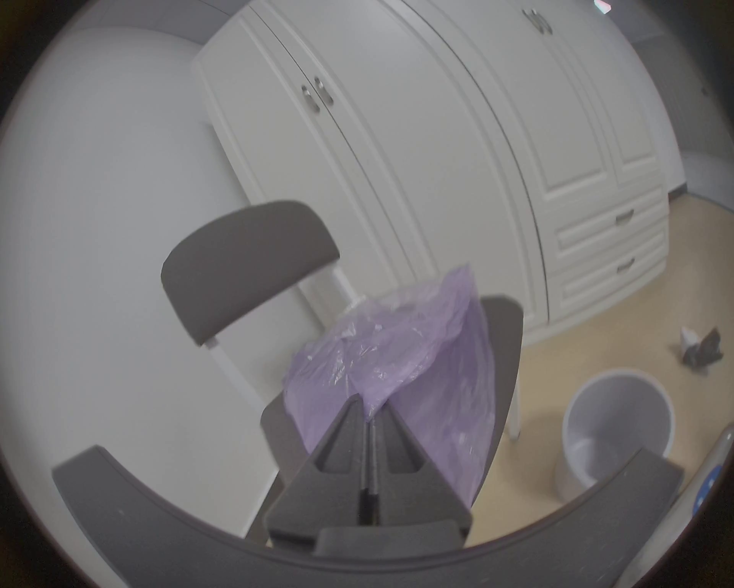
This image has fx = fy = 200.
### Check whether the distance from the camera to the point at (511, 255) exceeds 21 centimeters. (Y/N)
Y

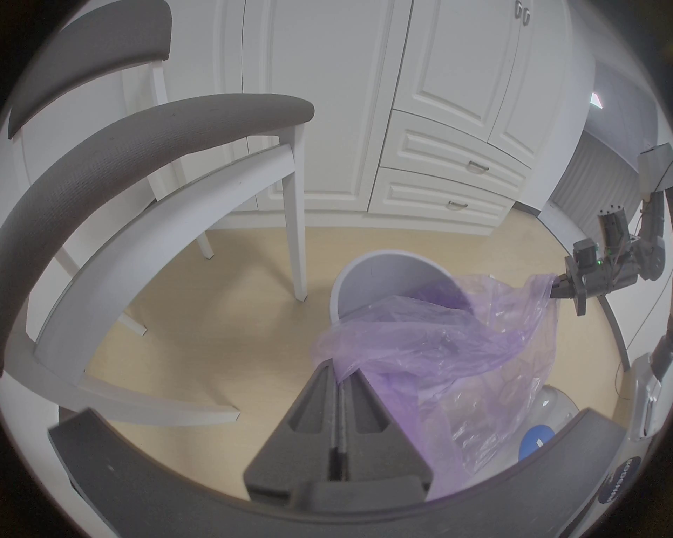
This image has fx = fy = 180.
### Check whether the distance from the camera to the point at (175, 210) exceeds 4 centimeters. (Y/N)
Y

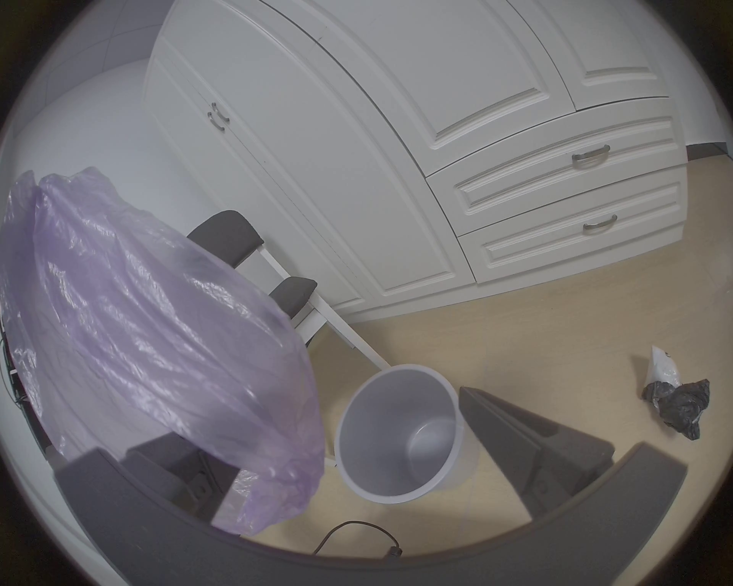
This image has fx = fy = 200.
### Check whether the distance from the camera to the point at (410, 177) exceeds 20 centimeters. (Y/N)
Y

